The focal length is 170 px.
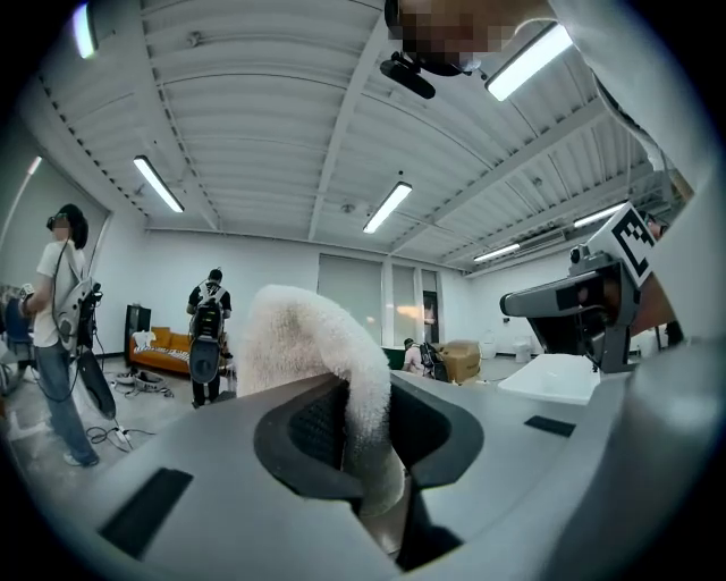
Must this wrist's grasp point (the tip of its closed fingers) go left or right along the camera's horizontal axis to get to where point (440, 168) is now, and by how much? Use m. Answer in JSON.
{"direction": "right", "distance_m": 0.978}

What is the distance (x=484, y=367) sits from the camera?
136.43 inches

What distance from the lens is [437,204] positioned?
2.668m

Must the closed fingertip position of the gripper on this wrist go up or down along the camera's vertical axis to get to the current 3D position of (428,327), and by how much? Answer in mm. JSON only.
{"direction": "down", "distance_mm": 1073}

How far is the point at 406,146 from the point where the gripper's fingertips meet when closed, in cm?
231.4

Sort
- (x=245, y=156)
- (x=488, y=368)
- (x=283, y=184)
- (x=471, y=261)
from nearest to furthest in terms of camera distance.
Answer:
(x=245, y=156) < (x=283, y=184) < (x=488, y=368) < (x=471, y=261)

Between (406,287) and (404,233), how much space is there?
5.152ft

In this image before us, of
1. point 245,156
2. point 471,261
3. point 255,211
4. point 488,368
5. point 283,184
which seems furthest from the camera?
point 471,261

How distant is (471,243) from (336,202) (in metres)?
3.508

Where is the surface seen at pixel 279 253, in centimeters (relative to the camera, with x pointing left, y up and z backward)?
(186.2, 74.1, -339.6)

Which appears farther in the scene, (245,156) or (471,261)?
(471,261)

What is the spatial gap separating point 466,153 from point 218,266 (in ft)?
14.938

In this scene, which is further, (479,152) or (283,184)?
(283,184)

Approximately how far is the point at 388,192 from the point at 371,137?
95.6 centimetres

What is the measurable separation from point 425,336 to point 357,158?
4443mm

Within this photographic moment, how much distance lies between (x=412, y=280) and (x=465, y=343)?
2211mm

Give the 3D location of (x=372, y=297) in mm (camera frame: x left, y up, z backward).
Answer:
(-152, -244, -4240)

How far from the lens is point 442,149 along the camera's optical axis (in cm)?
160.1

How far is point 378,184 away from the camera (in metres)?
2.245

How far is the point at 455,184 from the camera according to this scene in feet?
7.067

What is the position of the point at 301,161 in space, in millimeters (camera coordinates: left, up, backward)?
(821, 1592, -1784)

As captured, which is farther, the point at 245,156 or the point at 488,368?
the point at 488,368

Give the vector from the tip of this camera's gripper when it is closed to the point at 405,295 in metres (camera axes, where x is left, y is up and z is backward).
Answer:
(-1.049, -0.150, -4.449)

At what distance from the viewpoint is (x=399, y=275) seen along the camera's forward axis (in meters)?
4.605

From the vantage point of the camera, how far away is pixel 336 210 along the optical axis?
2834 mm

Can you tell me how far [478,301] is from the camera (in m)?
5.066

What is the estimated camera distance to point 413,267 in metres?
4.775
